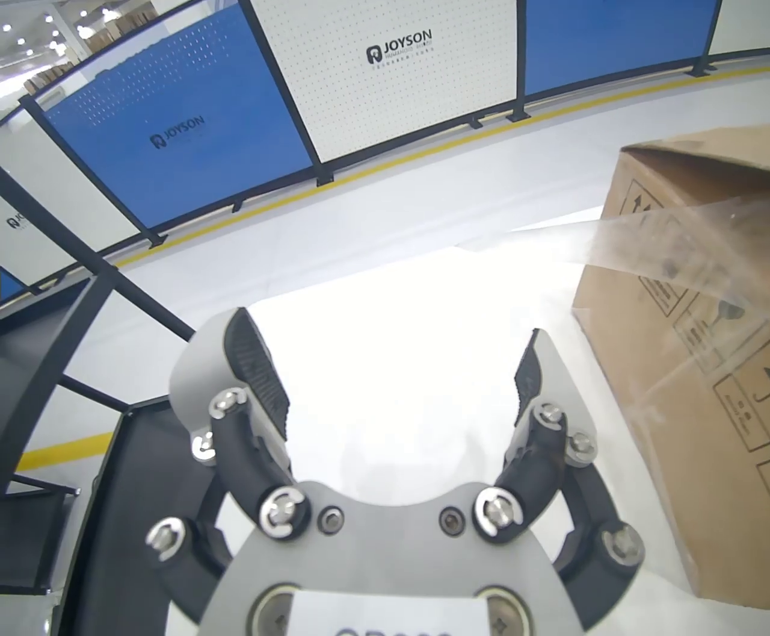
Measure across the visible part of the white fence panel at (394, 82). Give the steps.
Actual size ≈ 151.3 cm
Endpoints: (283, 82), (516, 82)
Size in the image = 516 − 283 = 233 px
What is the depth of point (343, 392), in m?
0.30
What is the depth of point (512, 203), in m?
1.47
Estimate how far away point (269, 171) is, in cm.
206.6
